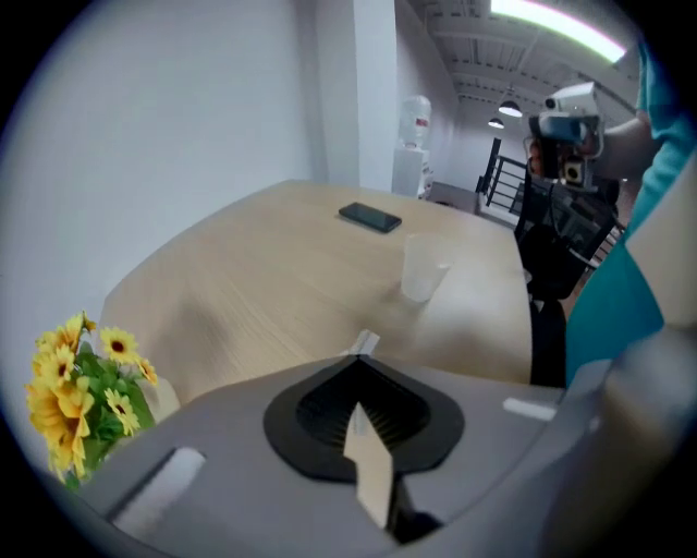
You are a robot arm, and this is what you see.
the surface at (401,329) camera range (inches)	7.6
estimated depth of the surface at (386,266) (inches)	10.7
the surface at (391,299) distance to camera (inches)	8.8
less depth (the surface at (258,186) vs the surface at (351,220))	surface at (351,220)
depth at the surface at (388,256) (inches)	11.3
